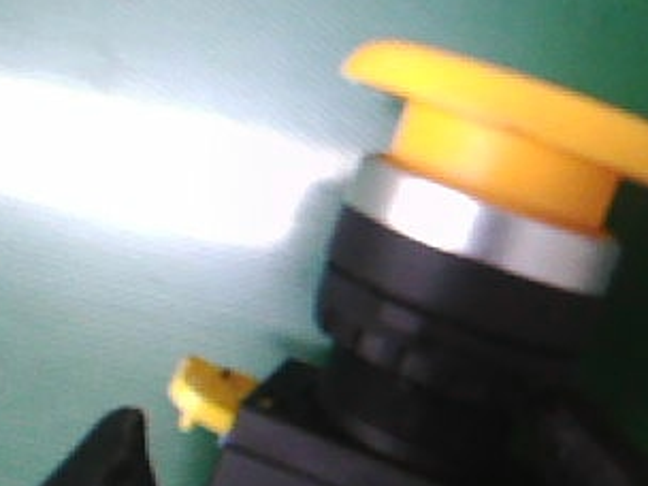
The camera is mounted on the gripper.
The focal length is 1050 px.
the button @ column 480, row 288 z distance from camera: 10.0cm.
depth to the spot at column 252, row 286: 14.5cm.
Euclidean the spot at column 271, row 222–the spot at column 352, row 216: 3.8cm.
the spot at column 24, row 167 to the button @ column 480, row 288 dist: 7.6cm.
